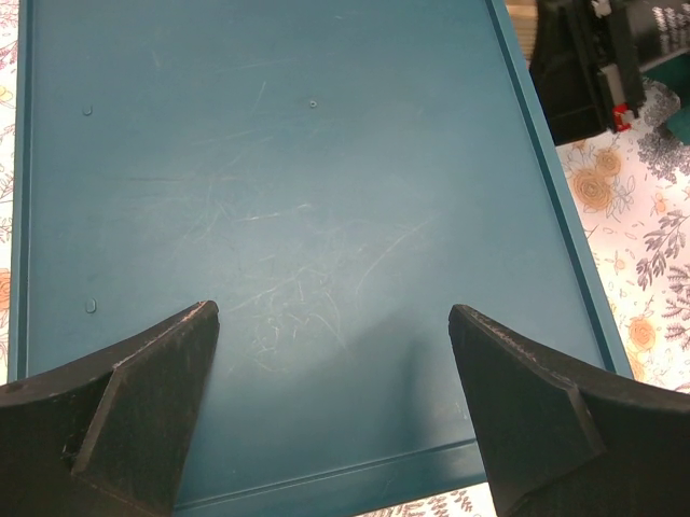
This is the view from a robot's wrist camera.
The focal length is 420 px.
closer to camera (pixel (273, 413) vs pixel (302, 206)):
Pixel (273, 413).
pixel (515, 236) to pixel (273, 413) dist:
12.6 cm.
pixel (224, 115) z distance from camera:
17.5 cm.
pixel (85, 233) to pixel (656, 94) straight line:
57.0 cm.
